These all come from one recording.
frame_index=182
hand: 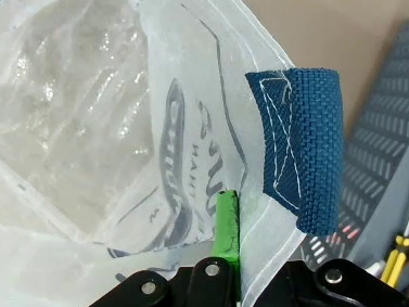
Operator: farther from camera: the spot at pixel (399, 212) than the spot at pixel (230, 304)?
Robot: yes
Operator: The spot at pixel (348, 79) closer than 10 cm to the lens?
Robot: no
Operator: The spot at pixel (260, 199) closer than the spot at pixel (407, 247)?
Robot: yes
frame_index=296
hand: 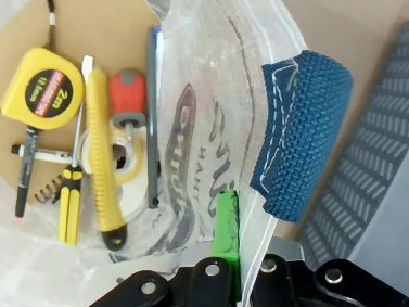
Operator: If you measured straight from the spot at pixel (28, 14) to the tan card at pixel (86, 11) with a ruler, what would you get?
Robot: They're about 3.6 cm apart.
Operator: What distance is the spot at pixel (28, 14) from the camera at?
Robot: Close to 20.8 cm.
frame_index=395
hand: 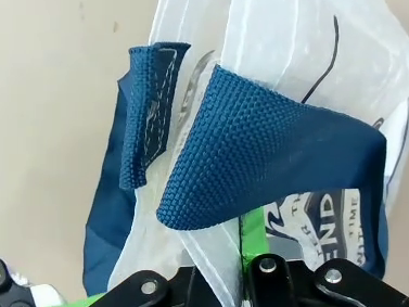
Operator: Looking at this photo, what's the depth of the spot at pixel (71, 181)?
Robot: It's 52.6 cm away.
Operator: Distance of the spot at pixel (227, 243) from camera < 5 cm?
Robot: no
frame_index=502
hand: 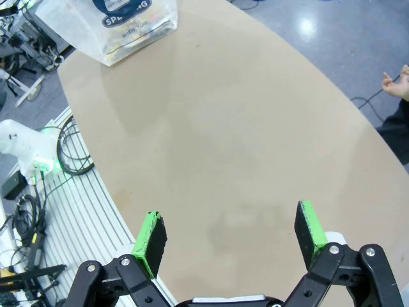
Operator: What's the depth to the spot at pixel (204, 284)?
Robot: About 39.1 cm.
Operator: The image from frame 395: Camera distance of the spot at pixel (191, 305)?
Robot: Somewhere near 9.2 cm.
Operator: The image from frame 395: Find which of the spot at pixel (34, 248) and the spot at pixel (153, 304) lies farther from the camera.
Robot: That would be the spot at pixel (34, 248).
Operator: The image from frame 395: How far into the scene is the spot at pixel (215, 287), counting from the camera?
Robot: It's about 10.0 cm away.
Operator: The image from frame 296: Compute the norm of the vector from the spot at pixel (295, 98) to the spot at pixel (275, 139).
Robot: ~1.3 cm
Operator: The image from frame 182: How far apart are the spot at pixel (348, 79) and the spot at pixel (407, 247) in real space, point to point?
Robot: Roughly 17.1 cm.
